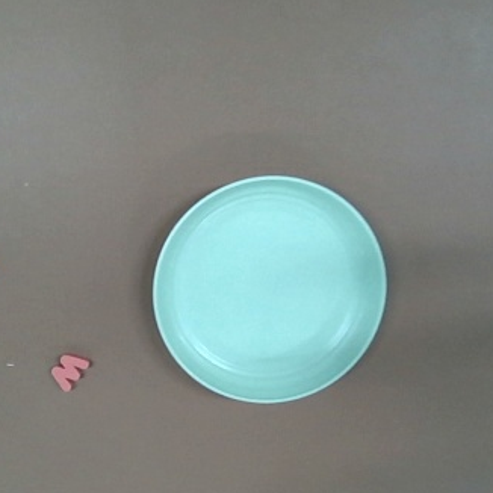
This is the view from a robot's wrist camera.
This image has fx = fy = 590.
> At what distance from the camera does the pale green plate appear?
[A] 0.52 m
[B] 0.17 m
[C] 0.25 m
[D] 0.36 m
[A]
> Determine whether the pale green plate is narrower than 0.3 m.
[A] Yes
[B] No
[A]
